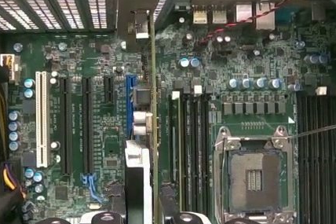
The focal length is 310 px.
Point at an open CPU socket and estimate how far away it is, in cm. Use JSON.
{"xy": [254, 181], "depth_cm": 29.0}
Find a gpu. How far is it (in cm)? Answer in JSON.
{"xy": [136, 198], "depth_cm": 13.2}
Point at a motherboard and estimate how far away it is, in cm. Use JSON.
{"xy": [84, 67], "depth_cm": 28.9}
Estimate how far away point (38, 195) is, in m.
0.285
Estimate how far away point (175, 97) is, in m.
0.272
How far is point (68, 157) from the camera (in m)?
0.282
